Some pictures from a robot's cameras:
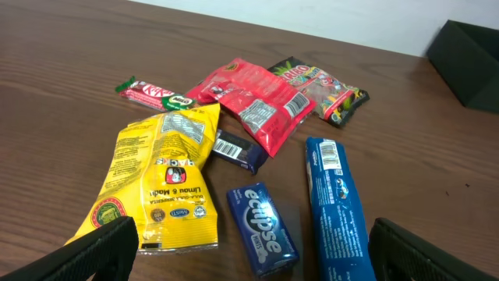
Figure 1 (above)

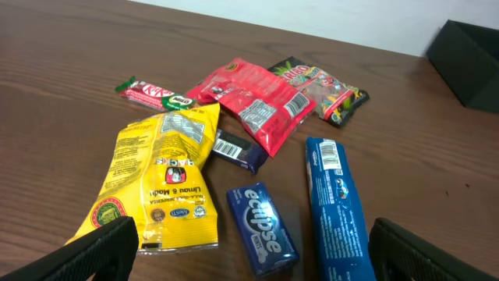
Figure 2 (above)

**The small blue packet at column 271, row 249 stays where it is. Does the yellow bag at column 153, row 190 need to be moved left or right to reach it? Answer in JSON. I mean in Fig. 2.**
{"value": "right"}

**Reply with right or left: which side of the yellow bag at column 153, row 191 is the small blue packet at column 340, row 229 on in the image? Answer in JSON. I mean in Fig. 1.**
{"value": "right"}

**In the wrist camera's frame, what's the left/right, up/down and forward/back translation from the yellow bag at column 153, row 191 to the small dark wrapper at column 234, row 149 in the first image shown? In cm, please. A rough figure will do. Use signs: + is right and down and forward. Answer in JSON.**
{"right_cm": 6, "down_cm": -3, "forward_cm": 8}

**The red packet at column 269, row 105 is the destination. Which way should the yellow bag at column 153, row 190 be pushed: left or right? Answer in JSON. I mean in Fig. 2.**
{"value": "right"}

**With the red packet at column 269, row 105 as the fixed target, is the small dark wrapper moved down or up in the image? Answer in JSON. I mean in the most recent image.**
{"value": "up"}

